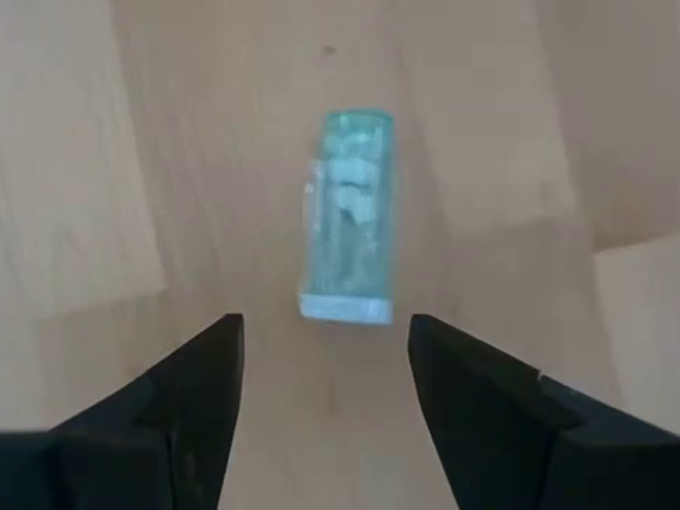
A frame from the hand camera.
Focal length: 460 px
Distance from the fingertips to the green medicine bottle: 5 cm.
